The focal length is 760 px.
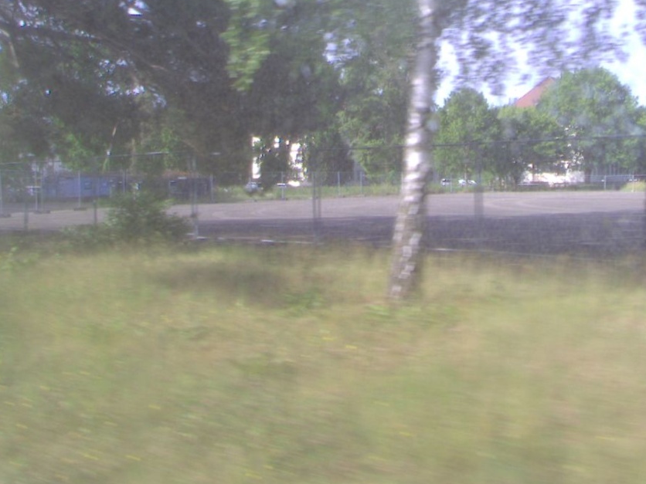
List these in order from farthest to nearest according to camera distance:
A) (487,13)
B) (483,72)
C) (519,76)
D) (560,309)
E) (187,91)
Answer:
(187,91), (483,72), (487,13), (519,76), (560,309)

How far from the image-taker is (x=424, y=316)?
627 centimetres

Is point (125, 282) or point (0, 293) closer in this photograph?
point (0, 293)

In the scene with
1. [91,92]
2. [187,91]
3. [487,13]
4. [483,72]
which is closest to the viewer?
[487,13]

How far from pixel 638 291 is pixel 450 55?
3.42m

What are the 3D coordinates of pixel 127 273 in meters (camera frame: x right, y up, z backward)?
(-2.27, -0.34, -9.08)

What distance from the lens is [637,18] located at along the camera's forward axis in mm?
7289

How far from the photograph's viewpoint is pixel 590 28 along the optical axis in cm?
785

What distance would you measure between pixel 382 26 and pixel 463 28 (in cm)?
91

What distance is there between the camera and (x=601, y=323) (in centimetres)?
618

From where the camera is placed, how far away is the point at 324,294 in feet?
27.8

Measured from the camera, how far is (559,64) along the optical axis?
7.13 metres

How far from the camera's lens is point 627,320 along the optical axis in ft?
20.3

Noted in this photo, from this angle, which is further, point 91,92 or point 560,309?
point 91,92

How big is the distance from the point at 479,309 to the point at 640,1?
3.42 meters

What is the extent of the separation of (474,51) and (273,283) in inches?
136

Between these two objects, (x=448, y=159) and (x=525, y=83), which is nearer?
(x=525, y=83)

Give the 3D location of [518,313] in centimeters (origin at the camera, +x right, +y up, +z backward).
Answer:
(157, -55, -603)

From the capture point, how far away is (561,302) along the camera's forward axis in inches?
257

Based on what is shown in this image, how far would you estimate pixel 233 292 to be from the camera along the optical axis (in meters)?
8.30

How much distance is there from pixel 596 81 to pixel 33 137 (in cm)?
1630

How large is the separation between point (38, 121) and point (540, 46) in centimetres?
1532

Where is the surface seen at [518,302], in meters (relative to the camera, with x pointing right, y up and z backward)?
(1.78, -0.53, -6.85)
